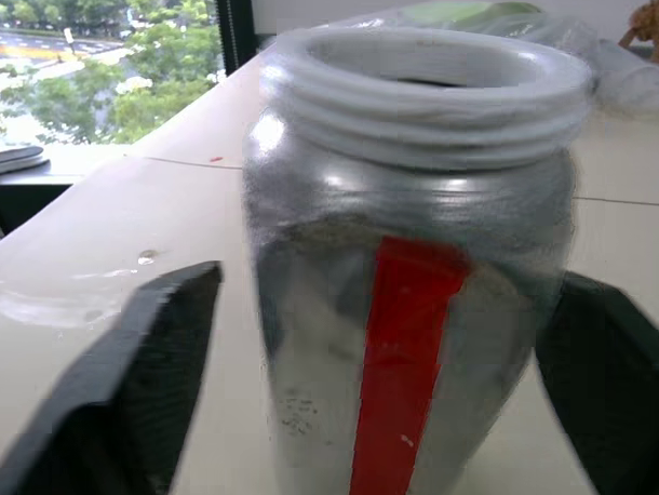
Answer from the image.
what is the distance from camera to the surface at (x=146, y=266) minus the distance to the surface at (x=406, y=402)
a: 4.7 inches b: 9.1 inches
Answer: a: 4.7 inches
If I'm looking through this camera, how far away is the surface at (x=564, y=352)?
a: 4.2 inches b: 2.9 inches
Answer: b: 2.9 inches
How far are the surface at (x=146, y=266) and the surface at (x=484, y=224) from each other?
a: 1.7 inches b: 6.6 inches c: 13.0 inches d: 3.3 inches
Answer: b: 6.6 inches
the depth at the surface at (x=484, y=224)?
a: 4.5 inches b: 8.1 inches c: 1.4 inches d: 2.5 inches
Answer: d: 2.5 inches
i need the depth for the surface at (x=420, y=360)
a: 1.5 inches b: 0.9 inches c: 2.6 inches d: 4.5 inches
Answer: c: 2.6 inches
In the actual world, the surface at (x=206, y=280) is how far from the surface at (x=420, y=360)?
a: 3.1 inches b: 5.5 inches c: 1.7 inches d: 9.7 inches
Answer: c: 1.7 inches
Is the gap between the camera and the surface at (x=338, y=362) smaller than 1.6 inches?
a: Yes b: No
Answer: b: No
